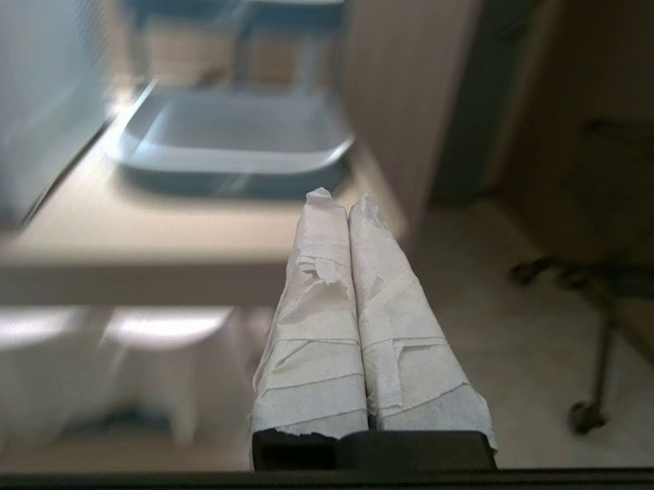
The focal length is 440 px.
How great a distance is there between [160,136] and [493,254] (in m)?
1.779

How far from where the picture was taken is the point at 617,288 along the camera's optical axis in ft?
4.341

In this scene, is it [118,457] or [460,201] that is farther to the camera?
[460,201]

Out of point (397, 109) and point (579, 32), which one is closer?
point (397, 109)

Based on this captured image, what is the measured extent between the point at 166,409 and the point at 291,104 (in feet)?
2.133

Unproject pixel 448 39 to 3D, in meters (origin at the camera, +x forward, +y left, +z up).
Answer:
(1.086, -0.292, 0.498)

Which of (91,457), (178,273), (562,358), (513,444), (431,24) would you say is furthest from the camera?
(562,358)

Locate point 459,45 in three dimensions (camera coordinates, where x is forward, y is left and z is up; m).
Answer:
(1.093, -0.320, 0.486)

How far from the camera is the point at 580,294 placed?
199.6 cm

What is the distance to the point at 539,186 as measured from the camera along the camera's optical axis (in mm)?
2206

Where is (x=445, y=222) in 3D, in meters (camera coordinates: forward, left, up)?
(2.272, -0.594, 0.112)

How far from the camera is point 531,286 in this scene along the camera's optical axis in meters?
1.995

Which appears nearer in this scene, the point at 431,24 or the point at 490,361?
the point at 431,24

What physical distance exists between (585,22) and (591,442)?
159.8cm

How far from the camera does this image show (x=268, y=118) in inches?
33.03

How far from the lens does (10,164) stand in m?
0.491

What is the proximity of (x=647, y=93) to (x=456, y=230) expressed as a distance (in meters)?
0.919

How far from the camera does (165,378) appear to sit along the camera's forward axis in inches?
30.94

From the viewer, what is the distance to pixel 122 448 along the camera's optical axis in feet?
2.607

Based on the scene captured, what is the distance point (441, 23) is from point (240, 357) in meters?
0.888

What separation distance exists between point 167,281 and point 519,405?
1388 mm

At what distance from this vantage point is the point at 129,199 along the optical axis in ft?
1.835

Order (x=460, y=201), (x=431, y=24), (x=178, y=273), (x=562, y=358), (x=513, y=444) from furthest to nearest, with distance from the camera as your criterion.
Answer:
(x=460, y=201), (x=562, y=358), (x=513, y=444), (x=431, y=24), (x=178, y=273)
